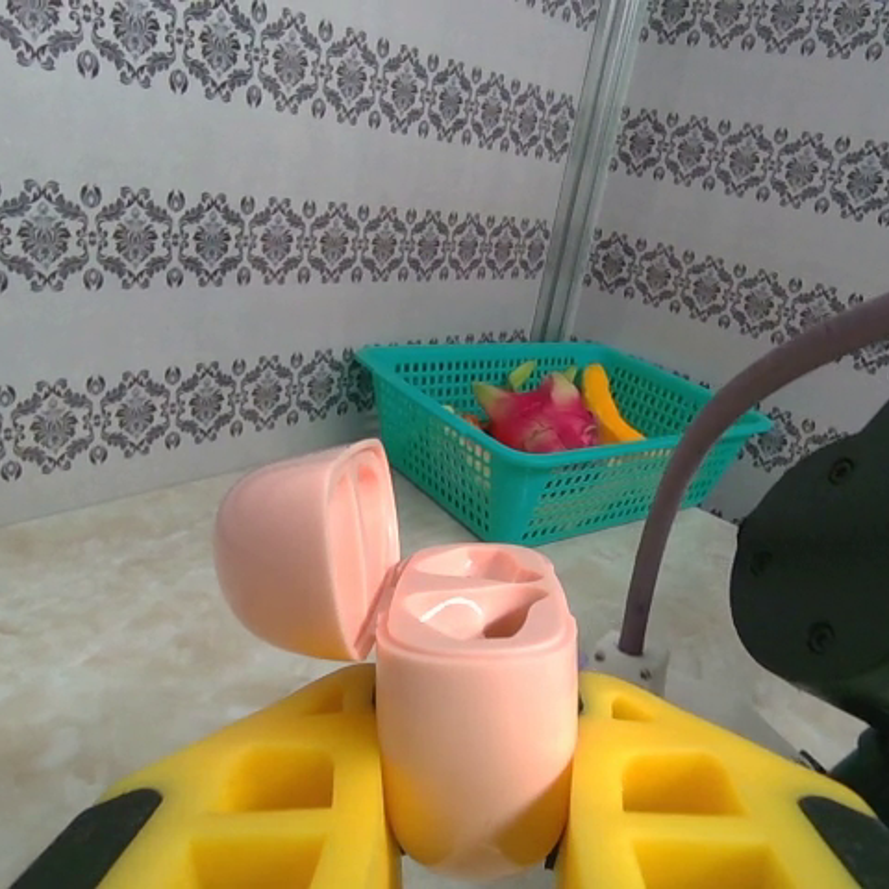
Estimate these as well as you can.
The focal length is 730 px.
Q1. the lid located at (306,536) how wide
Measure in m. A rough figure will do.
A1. My estimate is 0.02 m.

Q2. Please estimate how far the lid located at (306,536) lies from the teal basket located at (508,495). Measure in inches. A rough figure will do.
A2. About 19 in apart.

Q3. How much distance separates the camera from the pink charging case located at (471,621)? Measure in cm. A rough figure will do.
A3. Maybe 8 cm.

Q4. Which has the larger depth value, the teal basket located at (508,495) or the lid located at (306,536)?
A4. The teal basket sits farther back.

